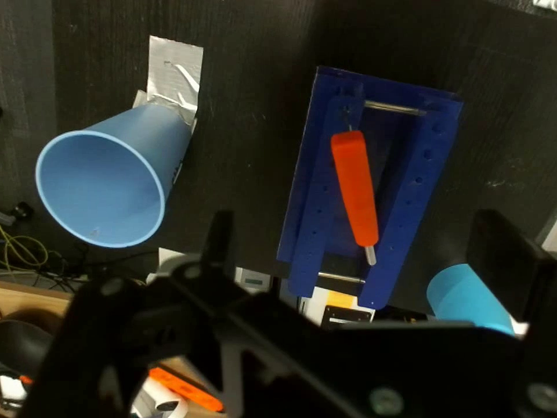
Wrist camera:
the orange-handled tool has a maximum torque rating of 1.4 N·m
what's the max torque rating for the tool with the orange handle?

1.4 N·m

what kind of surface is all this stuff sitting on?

it's on a dark, nearly black tabletop.

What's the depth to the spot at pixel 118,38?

I'd estimate 388 mm.

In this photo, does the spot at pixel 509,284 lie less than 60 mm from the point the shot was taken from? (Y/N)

N

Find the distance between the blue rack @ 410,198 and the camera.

Around 322 mm.

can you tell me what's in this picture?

a gripper's-eye view of a dark table with a blue rack, an orange-handled tool lying over it, a blue cup taped down on its side, and another blue cup near the edge.

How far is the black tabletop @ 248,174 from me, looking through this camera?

Estimated at 429 mm.

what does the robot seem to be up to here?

handling an orange-handled tool

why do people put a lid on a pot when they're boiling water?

it traps the heat so the water boils faster.

